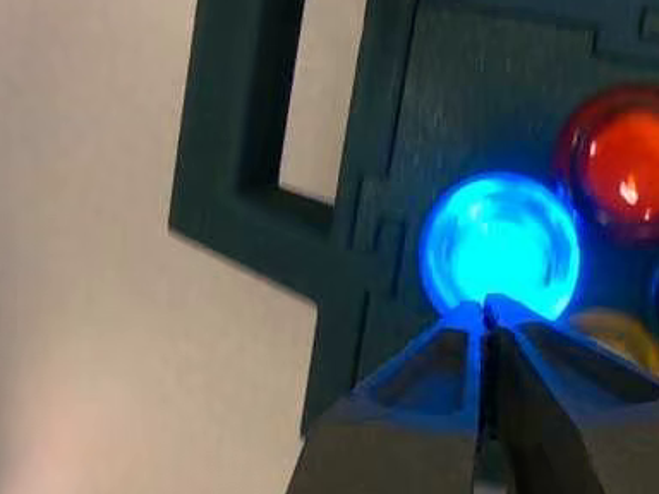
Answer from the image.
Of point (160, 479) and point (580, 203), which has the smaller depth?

point (580, 203)

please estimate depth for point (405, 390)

Approximately 95 mm.

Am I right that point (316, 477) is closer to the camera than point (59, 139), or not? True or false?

True

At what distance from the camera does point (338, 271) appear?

Its depth is about 158 mm.

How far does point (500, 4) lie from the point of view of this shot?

Close to 140 mm.

